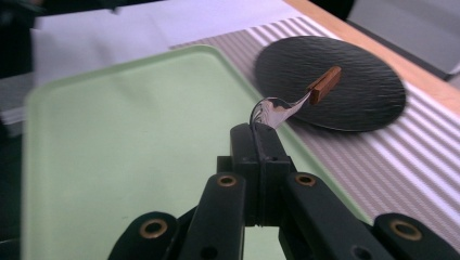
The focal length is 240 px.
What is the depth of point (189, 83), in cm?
33.6
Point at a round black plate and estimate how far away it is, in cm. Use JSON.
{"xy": [352, 81], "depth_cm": 34.1}
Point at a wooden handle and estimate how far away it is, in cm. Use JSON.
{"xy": [324, 85], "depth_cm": 19.0}
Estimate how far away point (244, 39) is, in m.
0.42
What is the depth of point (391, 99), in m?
0.31
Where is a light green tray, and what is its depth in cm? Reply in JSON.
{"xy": [109, 141], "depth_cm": 26.7}
